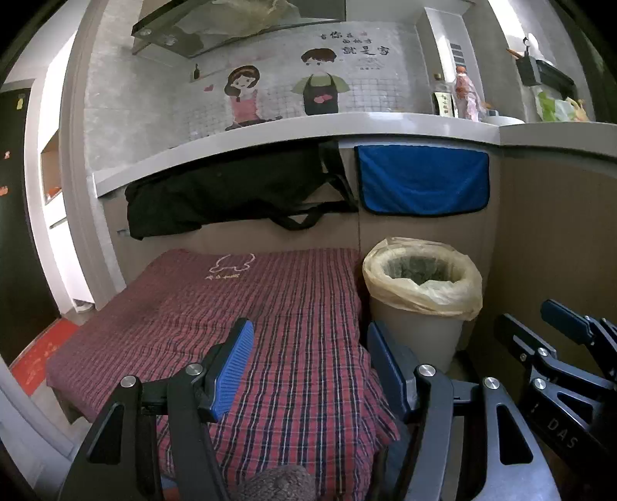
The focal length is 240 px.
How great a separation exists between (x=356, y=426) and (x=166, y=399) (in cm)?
19.1

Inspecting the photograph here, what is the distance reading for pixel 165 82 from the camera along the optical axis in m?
0.868

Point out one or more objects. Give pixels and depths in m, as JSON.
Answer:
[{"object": "pale yellow liner", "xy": [424, 293], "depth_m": 0.366}, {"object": "grey bin", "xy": [417, 335], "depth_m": 0.394}, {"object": "plaid cloth", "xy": [247, 308], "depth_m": 0.389}, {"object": "black bag", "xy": [224, 200], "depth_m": 0.565}, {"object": "bright blue towel", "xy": [422, 179], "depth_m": 0.492}]

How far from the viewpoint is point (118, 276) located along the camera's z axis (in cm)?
74.7

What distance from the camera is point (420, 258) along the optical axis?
1.767 feet

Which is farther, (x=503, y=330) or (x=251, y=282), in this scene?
(x=251, y=282)

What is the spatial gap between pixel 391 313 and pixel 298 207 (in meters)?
0.334

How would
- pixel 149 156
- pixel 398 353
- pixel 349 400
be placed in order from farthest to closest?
pixel 149 156
pixel 349 400
pixel 398 353

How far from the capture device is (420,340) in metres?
0.395

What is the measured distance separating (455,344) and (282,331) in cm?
35.8

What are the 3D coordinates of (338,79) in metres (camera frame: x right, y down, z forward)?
(0.135, -0.845, 0.868)

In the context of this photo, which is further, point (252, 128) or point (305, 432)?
point (252, 128)

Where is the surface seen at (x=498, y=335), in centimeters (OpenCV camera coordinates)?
(12.2, 4.8, 11.1)

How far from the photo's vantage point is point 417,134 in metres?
0.442

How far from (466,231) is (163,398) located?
0.676 meters

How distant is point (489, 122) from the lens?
0.540 metres

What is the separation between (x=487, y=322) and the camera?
0.567 metres

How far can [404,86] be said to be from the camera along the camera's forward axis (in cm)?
83.0
